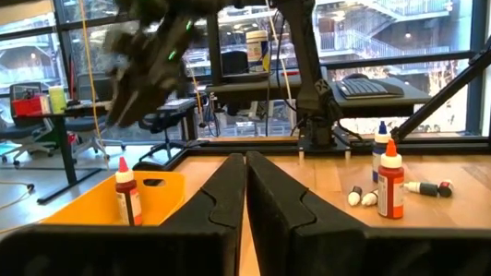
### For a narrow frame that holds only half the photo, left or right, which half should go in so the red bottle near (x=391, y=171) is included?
right

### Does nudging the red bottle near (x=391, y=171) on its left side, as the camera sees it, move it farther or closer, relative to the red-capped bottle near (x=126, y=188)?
farther

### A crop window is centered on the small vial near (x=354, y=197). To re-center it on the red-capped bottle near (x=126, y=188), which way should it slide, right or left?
left

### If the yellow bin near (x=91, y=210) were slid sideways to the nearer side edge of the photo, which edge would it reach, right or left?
left

